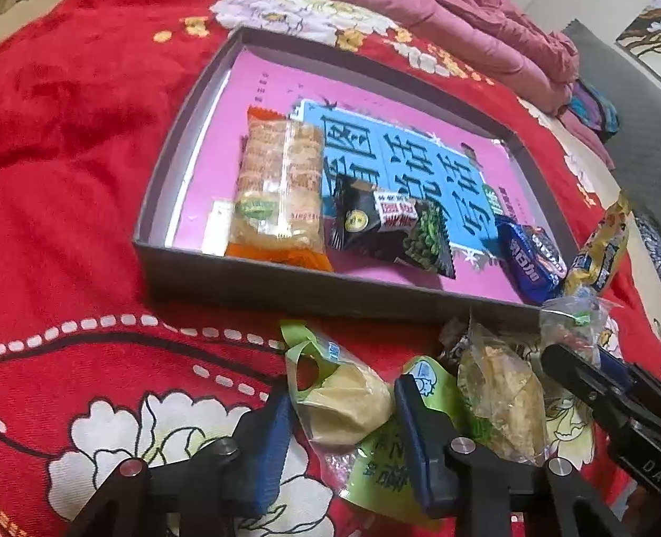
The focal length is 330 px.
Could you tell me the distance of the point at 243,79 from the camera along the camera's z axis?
0.672ft

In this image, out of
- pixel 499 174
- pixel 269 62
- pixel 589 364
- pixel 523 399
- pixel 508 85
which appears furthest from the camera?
pixel 508 85

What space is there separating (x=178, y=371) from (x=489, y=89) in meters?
0.563

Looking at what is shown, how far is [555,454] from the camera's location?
140mm

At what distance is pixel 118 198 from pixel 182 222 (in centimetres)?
3.6

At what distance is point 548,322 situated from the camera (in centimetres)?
15.1

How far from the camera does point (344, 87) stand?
0.252m

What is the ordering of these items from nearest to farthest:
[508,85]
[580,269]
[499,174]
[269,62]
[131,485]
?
[131,485] < [580,269] < [269,62] < [499,174] < [508,85]

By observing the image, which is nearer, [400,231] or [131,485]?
[131,485]

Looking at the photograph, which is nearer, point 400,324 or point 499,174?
point 400,324

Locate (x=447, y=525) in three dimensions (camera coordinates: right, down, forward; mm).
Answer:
(51, 112, 104)

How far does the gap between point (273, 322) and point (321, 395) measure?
0.039m

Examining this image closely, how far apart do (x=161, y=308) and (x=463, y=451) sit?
0.362 ft

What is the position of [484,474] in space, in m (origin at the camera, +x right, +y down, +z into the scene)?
(0.036, 0.047, 0.059)

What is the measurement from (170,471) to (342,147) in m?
0.198

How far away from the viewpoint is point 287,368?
4.26 inches

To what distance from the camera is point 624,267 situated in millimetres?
330

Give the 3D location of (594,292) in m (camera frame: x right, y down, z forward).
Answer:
(0.182, 0.012, 0.172)

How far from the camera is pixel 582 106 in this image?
1.008 metres

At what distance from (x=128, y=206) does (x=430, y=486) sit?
156mm

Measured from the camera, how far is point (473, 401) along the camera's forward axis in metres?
0.106

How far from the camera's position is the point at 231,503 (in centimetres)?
5.8

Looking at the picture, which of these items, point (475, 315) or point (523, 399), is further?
point (475, 315)
